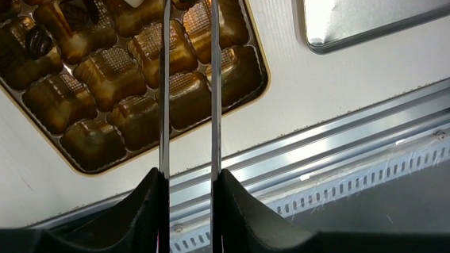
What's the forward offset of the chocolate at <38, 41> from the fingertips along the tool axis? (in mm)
127
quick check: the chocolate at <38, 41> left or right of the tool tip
left
